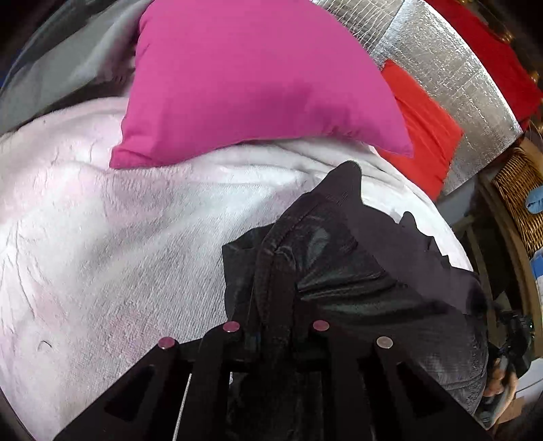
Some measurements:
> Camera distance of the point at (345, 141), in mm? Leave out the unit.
291
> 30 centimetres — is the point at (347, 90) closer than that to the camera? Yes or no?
Yes
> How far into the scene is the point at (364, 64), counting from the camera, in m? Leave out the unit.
0.203
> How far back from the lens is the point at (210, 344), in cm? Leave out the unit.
6.7
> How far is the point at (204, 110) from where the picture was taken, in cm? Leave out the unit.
14.7
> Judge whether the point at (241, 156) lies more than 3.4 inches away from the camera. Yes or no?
Yes
